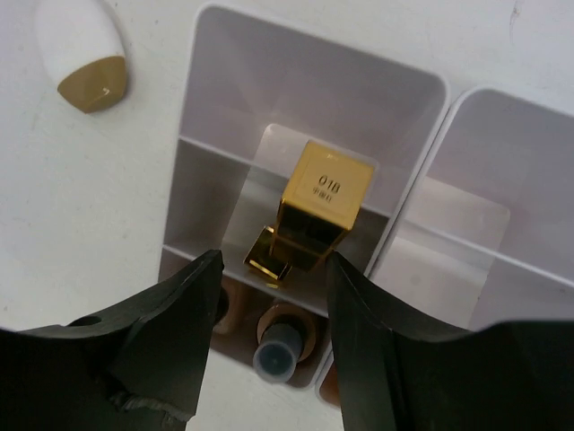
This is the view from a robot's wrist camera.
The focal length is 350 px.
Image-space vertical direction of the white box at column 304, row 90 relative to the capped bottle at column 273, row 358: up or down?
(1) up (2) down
1
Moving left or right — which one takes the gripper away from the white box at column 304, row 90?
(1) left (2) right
1
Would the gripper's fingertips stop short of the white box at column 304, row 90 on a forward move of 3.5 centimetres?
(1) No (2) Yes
2
